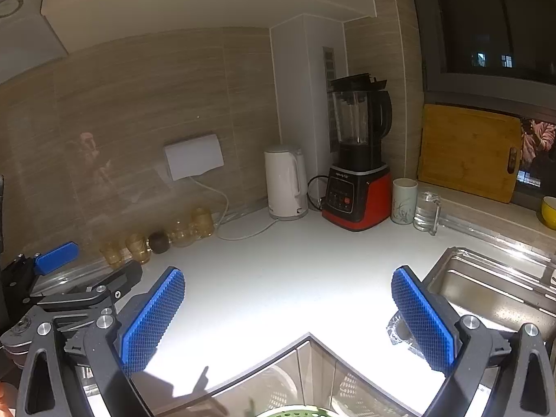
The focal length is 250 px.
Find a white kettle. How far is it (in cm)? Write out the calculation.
Position in the image: (284, 160)
Edges: (283, 145), (289, 219)
Size in the image = sqrt((289 - 283)**2 + (219 - 145)**2) = 74 px
Physical size ~ 26.3 cm
Depth = focal length * physical size / size in the image = 250 * 26.3 / 74 = 88.9 cm
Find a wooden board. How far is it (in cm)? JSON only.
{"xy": [470, 147], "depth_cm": 69.7}
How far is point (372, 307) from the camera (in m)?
0.490
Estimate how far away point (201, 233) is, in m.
0.836
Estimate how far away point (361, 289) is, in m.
0.547
